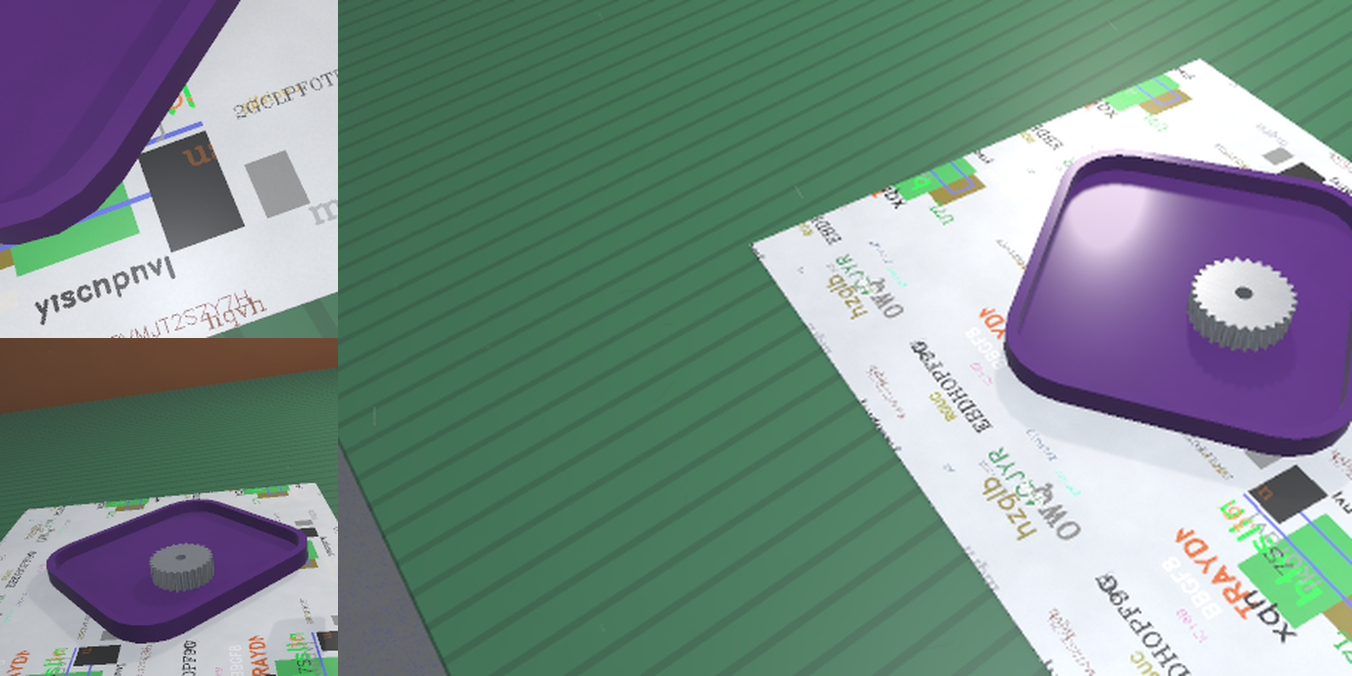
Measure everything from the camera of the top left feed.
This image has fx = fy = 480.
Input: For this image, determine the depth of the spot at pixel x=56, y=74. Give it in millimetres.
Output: 155 millimetres
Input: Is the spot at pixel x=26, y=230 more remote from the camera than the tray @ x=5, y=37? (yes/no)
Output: No
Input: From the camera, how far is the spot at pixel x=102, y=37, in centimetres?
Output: 15.9 centimetres
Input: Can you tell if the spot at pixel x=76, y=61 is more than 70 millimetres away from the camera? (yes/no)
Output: Yes
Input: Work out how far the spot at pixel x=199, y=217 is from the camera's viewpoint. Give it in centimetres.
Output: 13.4 centimetres
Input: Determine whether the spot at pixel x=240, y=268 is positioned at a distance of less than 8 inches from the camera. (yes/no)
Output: Yes
